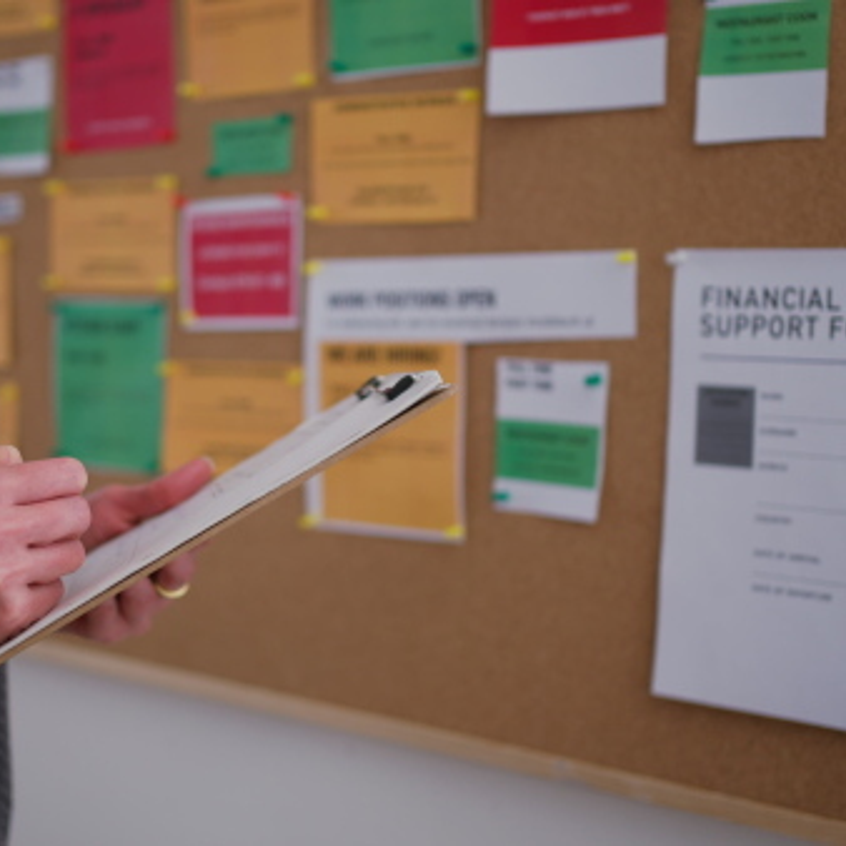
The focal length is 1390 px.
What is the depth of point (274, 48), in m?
1.069
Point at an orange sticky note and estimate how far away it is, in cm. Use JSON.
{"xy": [401, 454], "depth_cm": 103.3}
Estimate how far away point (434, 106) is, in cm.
99.8
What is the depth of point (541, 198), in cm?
96.2
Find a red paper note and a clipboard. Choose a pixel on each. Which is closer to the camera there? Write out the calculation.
Red paper note: pixel (241, 264), depth ≈ 110.3 cm
Clipboard: pixel (203, 516), depth ≈ 66.2 cm
Depths: 66.2 < 110.3
Answer: clipboard
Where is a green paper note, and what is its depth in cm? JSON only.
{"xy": [108, 381], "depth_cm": 119.1}
